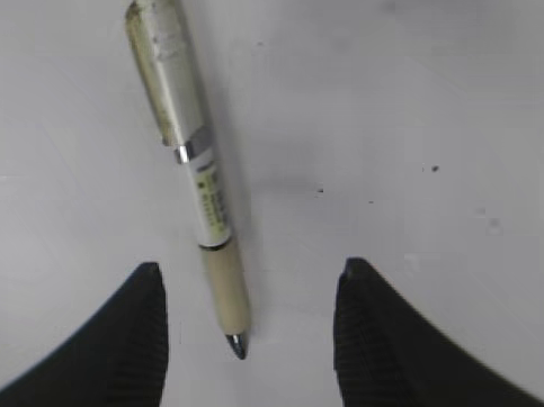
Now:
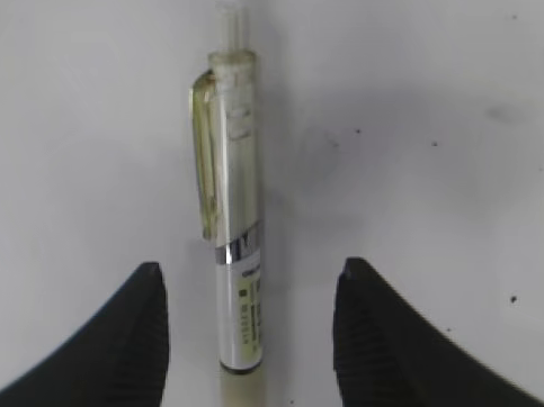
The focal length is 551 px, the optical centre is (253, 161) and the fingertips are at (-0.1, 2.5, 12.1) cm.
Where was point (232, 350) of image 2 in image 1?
[203, 231]
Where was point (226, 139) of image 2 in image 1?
[160, 60]
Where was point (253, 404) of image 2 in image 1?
[231, 271]
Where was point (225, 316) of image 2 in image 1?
[192, 205]
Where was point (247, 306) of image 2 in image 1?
[207, 195]
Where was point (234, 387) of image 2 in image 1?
[211, 260]
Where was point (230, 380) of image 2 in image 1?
[207, 254]
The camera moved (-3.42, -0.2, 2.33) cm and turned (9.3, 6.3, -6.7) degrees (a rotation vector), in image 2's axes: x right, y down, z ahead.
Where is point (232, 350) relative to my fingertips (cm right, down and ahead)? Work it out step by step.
In image 1: (203, 231)
Lens distortion: small
Without the rotation = (203, 231) rotated by (-9.3, -6.3, 6.7) degrees = (125, 316)
Disparity in x = 125 - 232 = -107 px
Pixels from centre = 125 - 253 = -128 px
Depth = (focal length * move right - pixels from centre * move ahead) / disparity = (551 * (-3.42) - (-128) * 2.33) / (-107) = (-1884.42 - (-298.24)) / (-107) = -1586.18 / (-107) = 14.8 cm
Right of the camera = (x - centre x) * depth / focal length = (232 - 253) * 14.8 / 551 = -0.6 cm
Down from the camera = (y - centre y) * depth / focal length = (350 - 161) * 14.8 / 551 = 5.1 cm
Offset = (right, down, depth) - fingertips = (-0.6, 5.1, 14.8) - (-0.1, 2.5, 12.1) = (-0.5, 2.6, 2.7) cm
Would the fingertips close on that exact spot? no
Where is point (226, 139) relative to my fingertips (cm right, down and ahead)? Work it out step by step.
In image 1: (160, 60)
Lens distortion: small
Without the rotation = (160, 60) rotated by (-9.3, -6.3, 6.7) degrees = (106, 135)
Disparity in x = 106 - 226 = -120 px
Pixels from centre = 106 - 253 = -147 px
Depth = (focal length * move right - pixels from centre * move ahead) / disparity = (551 * (-3.42) - (-147) * 2.33) / (-120) = (-1884.42 - (-342.51)) / (-120) = -1541.91 / (-120) = 12.8 cm
Right of the camera = (x - centre x) * depth / focal length = (226 - 253) * 12.8 / 551 = -0.6 cm
Down from the camera = (y - centre y) * depth / focal length = (139 - 161) * 12.8 / 551 = -0.5 cm
Offset = (right, down, depth) - fingertips = (-0.6, -0.5, 12.8) - (-0.1, 2.5, 12.1) = (-0.5, -3.0, 0.7) cm
Would the fingertips close on that exact spot? no
